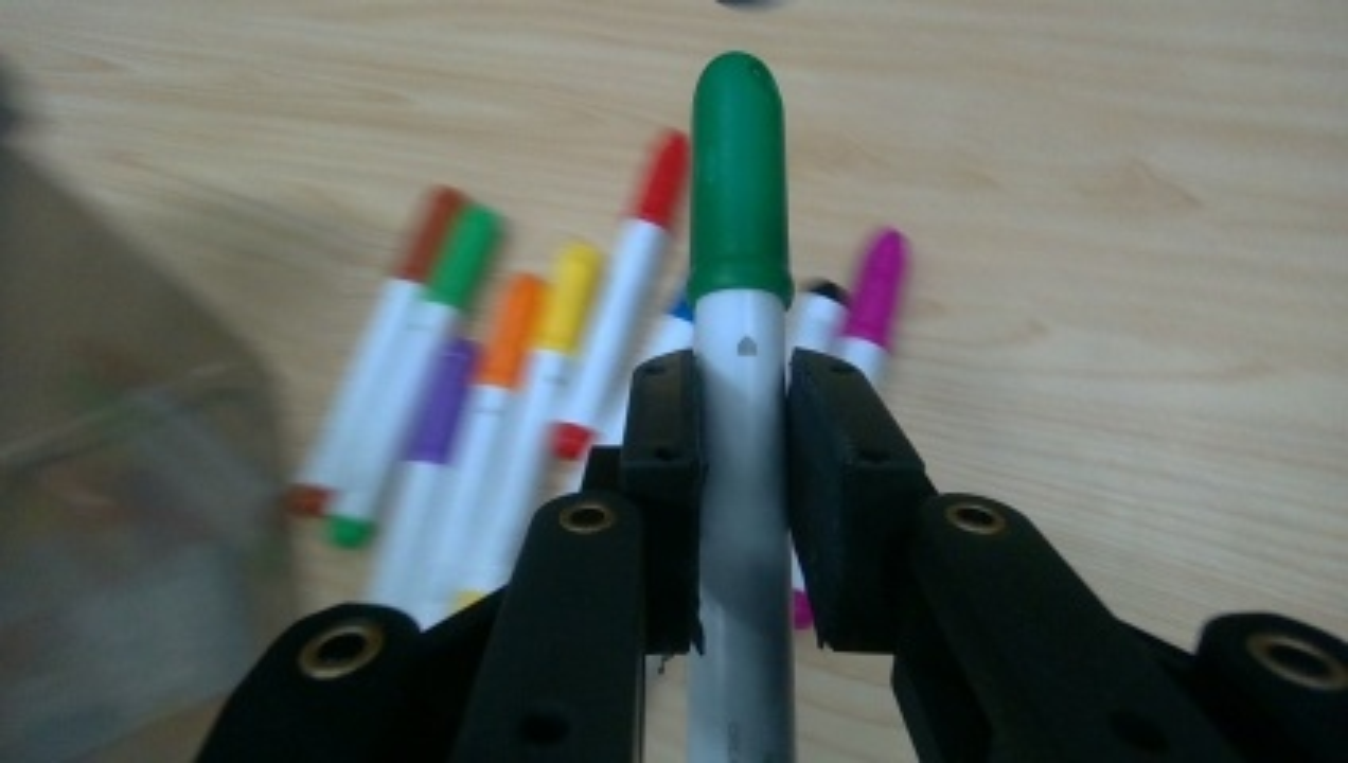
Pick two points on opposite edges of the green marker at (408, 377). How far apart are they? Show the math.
Actual span ≈ 13.2 cm
Endpoints: (337, 543), (482, 207)
Apparent span = sqrt((482 - 337)^2 + (543 - 207)^2) = 366 px
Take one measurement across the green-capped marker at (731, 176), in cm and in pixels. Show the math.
Actual span ≈ 1.5 cm
Endpoints: (695, 175), (784, 178)
Apparent span = sqrt((784 - 695)^2 + (178 - 175)^2) = 89 px
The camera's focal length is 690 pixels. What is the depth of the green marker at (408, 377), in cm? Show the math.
Depth = focal length * actual span / apparent span = 690 * 13.2 / 366 = 24.9 cm
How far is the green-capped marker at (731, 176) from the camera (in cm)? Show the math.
Depth = focal length * actual span / apparent span = 690 * 1.5 / 89 = 11.6 cm
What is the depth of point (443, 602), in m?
0.21
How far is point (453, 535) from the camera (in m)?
0.21
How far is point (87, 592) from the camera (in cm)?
23.8
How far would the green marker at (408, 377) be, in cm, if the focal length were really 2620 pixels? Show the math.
Depth = focal length * actual span / apparent span = 2620 * 13.2 / 366 = 94.5 cm
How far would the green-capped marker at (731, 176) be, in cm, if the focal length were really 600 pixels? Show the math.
Depth = focal length * actual span / apparent span = 600 * 1.5 / 89 = 10.1 cm
